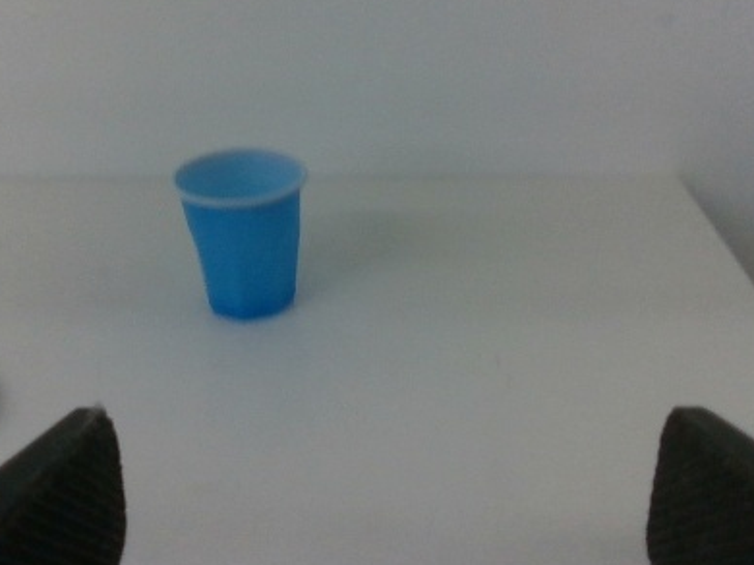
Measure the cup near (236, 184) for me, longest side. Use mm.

Best guess, 94 mm.

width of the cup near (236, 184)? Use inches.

It measures about 2.2 in.

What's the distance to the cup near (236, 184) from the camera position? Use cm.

I'd say 48.9 cm.

